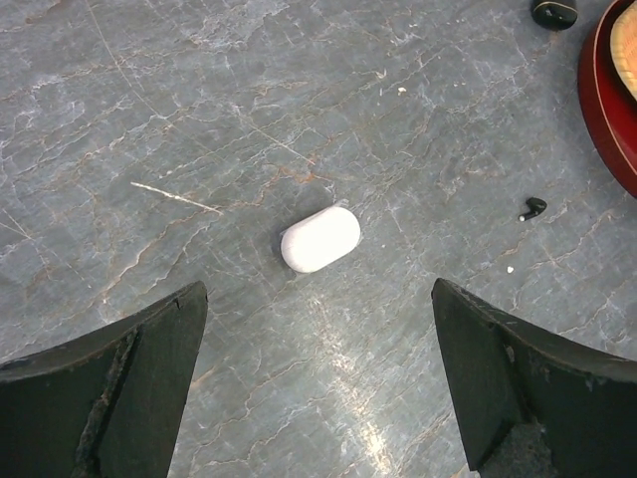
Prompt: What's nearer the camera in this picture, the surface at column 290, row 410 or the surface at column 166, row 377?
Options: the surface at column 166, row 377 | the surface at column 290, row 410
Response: the surface at column 166, row 377

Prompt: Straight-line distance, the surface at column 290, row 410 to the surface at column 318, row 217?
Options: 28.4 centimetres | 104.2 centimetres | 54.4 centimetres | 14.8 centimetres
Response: 14.8 centimetres

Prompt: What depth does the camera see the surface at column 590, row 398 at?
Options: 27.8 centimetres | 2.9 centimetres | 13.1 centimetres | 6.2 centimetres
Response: 6.2 centimetres

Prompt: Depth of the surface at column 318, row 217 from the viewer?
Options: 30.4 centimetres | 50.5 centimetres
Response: 30.4 centimetres

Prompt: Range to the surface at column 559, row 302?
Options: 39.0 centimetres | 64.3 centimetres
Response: 39.0 centimetres

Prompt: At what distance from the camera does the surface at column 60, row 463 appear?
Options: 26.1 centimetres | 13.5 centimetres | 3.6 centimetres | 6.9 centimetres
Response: 6.9 centimetres

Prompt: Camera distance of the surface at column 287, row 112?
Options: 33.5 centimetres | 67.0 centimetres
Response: 33.5 centimetres

